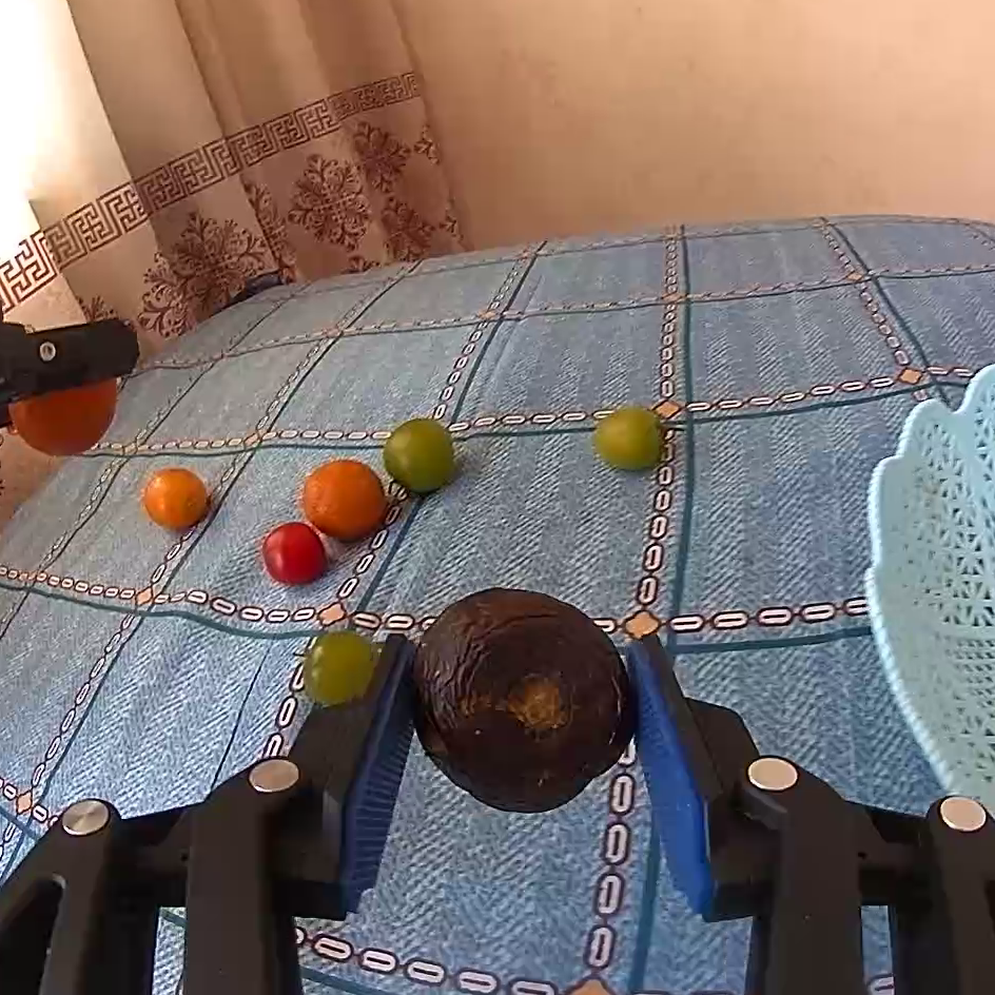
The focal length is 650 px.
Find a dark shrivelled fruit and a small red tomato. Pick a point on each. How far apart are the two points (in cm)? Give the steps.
Dark shrivelled fruit: pixel (527, 711), depth ~ 10.4 cm
Small red tomato: pixel (293, 554), depth ~ 27.8 cm
Offset in the image plane ~ 10.2 cm
Depth offset = 27.8 - 10.4 = 17.4 cm
Distance = sqrt(offset in the image plane**2 + depth offset**2) = sqrt(10.2**2 + 17.4**2) = 20.2 cm
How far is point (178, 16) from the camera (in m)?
0.517
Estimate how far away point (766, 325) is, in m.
0.354
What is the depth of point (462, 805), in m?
0.189
